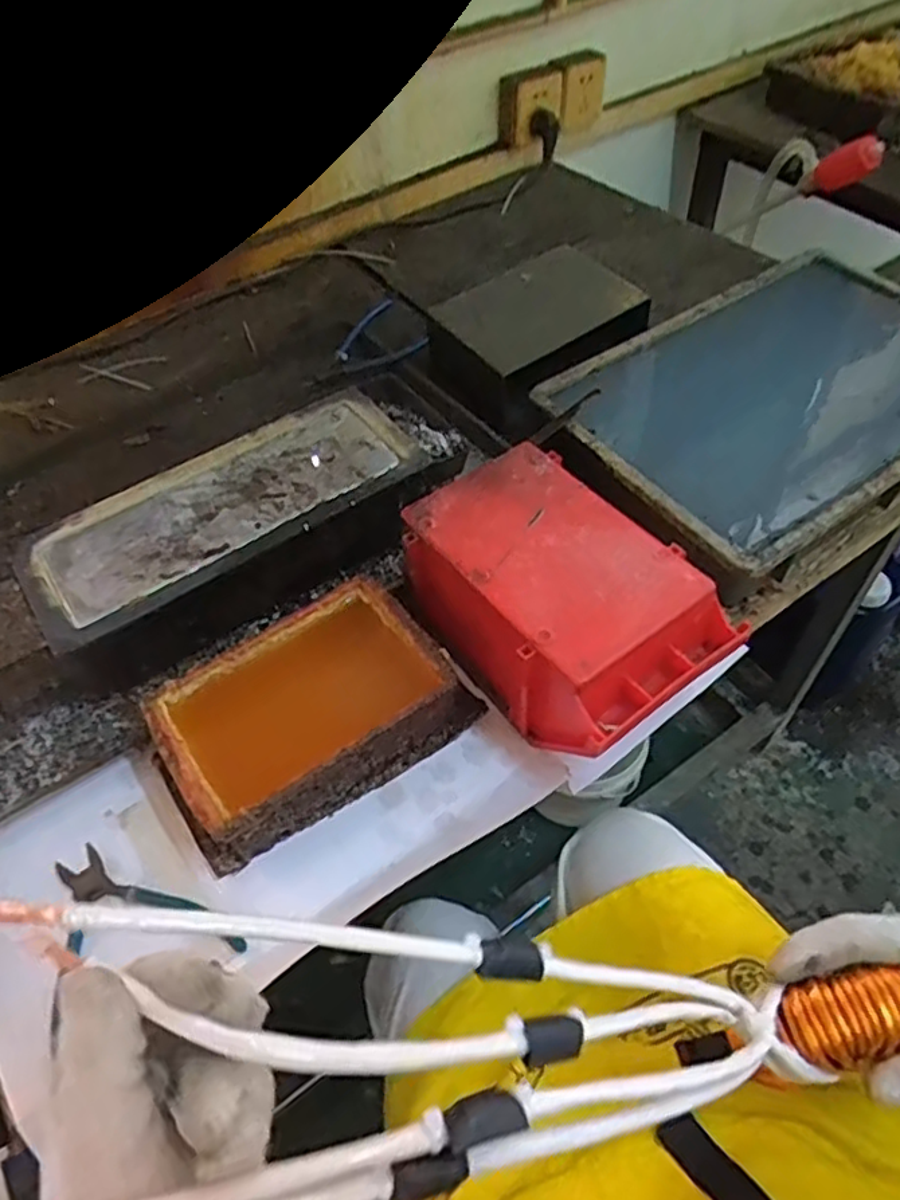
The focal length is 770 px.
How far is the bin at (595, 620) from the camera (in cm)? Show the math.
Opposite edges: (460, 476), (650, 715)
Physical size ~ 23.7 cm
Size in the image = sqrt((650 - 460)**2 + (715 - 476)**2) = 305 px
Distance from the camera = focal length * physical size / size in the image = 770 * 23.7 / 305 = 59.8 cm
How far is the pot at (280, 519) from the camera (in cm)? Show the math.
Opposite edges: (43, 637), (445, 426)
Physical size ~ 40.8 cm
Size in the image = sqrt((445 - 43)**2 + (637 - 426)**2) = 454 px
Distance from the camera = focal length * physical size / size in the image = 770 * 40.8 / 454 = 69.2 cm
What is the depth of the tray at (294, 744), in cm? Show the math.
Opposite edges: (172, 797), (435, 642)
Physical size ~ 23.2 cm
Size in the image = sqrt((435 - 172)**2 + (797 - 642)**2) = 305 px
Distance from the camera = focal length * physical size / size in the image = 770 * 23.2 / 305 = 58.6 cm
